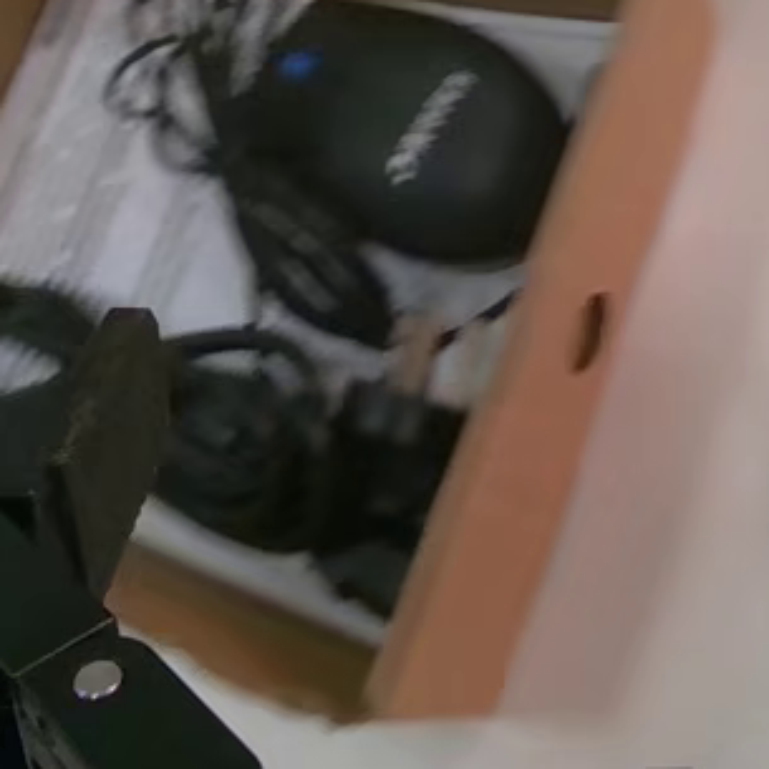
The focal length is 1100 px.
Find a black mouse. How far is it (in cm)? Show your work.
Location: (402, 114)
Endpoints: (361, 235), (443, 20)
Size in pixels = sqrt((443 - 361)^2 + (235 - 20)^2) = 230 px
True size ≈ 5.6 cm
Depth = focal length * true size / size in pixels = 1100 * 5.6 / 230 = 26.8 cm
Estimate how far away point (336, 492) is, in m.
0.246
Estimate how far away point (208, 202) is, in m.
0.328
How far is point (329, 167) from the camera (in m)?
0.273
